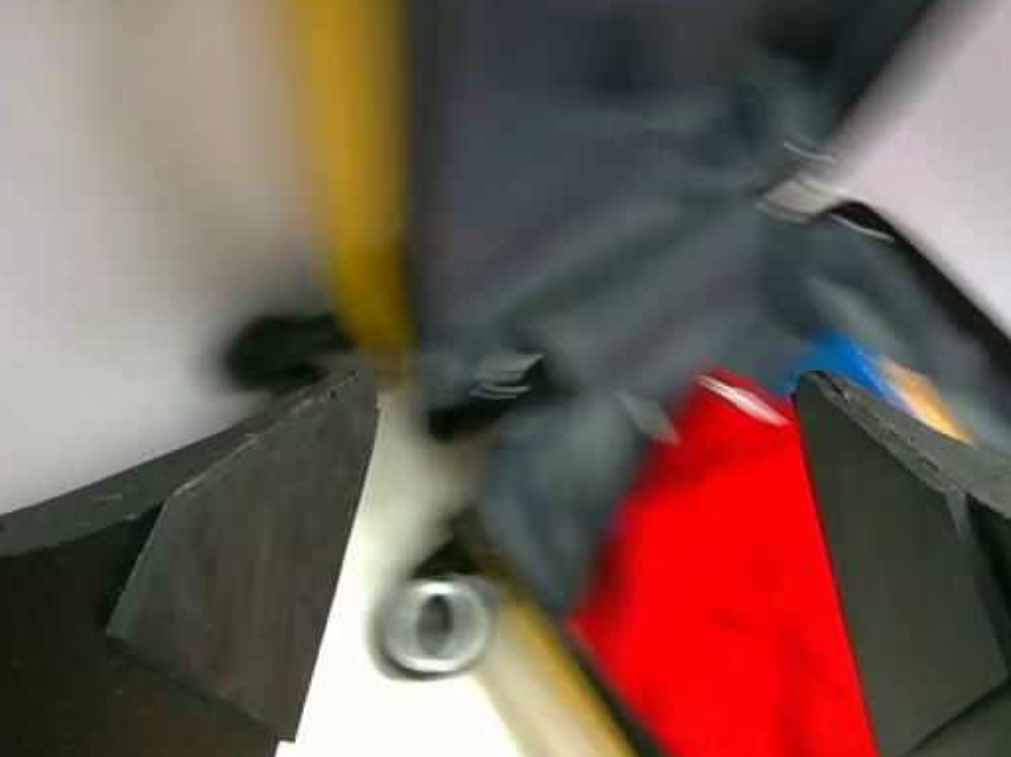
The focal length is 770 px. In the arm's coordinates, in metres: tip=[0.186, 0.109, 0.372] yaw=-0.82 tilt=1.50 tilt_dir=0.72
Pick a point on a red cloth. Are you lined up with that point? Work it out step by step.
Red cloth: at (749, 608)
Where the gripper would land, going straight down: (389, 668)
Error right in the image ≈ 0.181 m
Error up in the image ≈ 0.030 m
Image right, in the arm's axes = (cos(yaw), sin(yaw)) = (cos(-0.82), sin(-0.82)) = (0.682, -0.731)
Image up, in the arm's axes = (-sin(yaw), cos(yaw)) = (0.731, 0.682)
Move = error right × image right + error up × image up = 0.181 × (0.682, -0.731) + 0.030 × (0.731, 0.682) = (0.145, -0.112) m
Goal = tip + move = (0.186, 0.109) + (0.145, -0.112) = (0.331, -0.003) m
Length of the move = √(0.145² + (-0.112)²) = 0.183 m
Lined up (within 0.02 m)? 0.183 ≥ 0.02, so no
